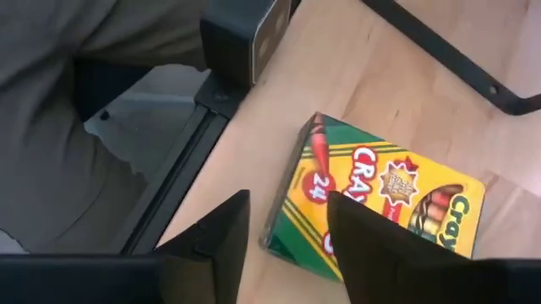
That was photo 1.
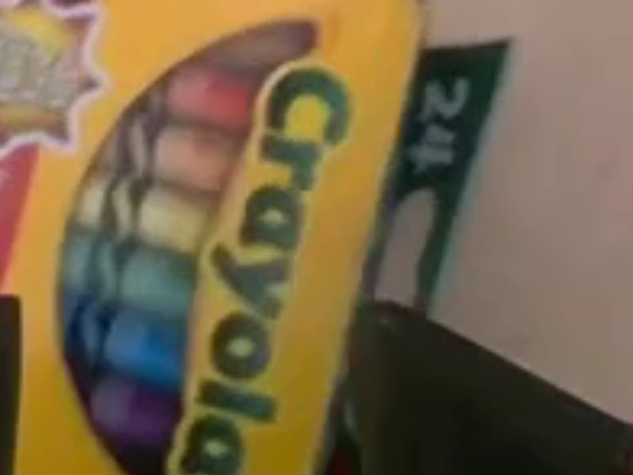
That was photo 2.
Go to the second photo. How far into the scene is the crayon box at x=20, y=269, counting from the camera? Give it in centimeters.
11.4 centimeters

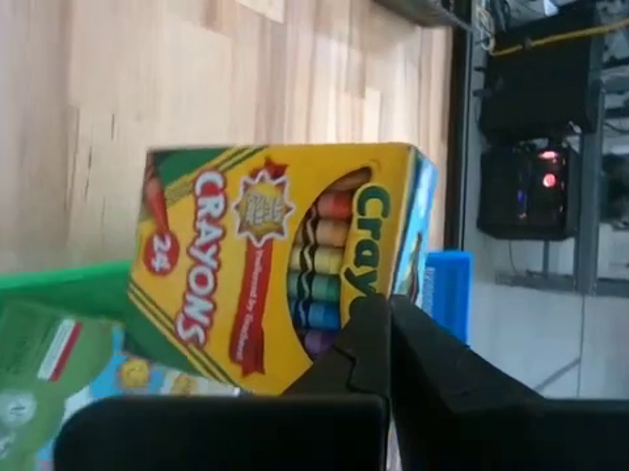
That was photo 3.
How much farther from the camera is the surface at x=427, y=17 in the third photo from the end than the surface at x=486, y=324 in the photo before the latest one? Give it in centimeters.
5.0 centimeters

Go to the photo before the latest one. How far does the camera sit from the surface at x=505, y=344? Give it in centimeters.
14.5 centimeters

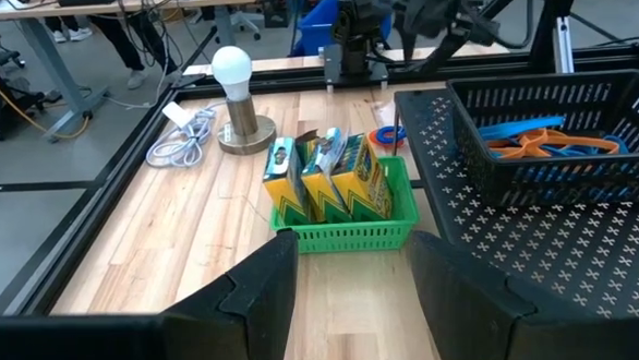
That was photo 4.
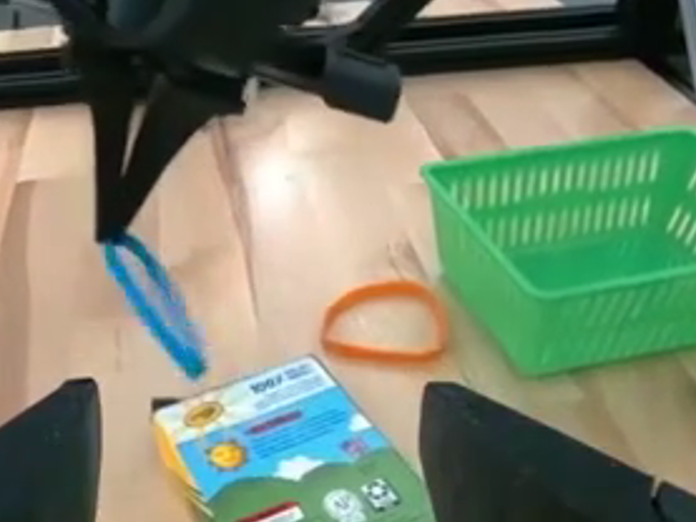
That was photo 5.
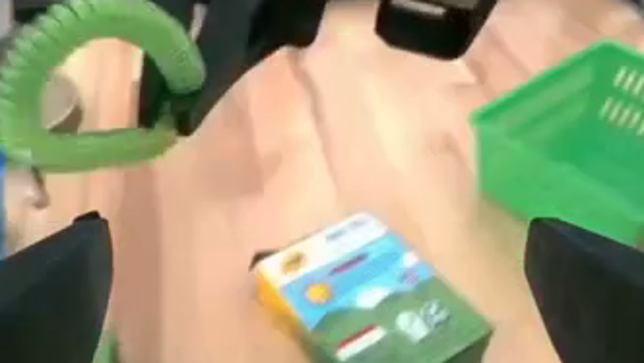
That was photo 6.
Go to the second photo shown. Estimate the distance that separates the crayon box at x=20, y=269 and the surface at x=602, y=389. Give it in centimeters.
7.6 centimeters

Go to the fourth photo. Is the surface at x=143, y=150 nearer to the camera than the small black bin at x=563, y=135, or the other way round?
the small black bin at x=563, y=135

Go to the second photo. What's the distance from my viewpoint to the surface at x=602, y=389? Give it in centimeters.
14.4 centimeters

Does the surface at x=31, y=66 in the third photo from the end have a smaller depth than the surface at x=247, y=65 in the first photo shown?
no

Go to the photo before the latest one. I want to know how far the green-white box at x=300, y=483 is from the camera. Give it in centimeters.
28.5 centimeters

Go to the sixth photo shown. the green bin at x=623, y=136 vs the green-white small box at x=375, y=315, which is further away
the green bin

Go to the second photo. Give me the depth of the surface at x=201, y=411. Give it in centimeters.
11.4 centimeters

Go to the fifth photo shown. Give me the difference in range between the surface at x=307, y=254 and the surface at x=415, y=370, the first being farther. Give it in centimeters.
7.1 centimeters

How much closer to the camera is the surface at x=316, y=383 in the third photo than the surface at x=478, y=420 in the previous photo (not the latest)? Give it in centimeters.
3.3 centimeters

